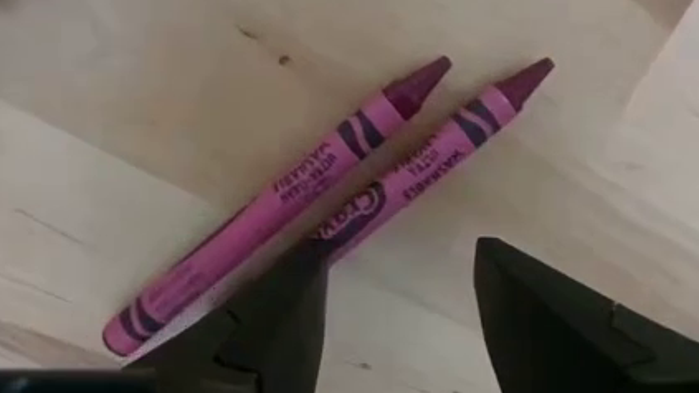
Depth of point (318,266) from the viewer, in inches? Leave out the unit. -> 3.7
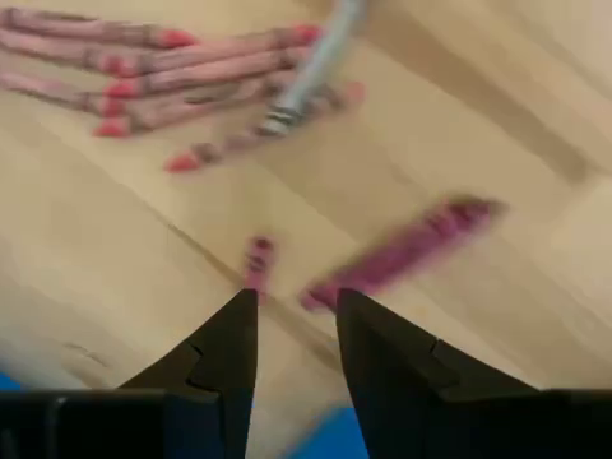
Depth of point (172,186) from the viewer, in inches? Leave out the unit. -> 7.4
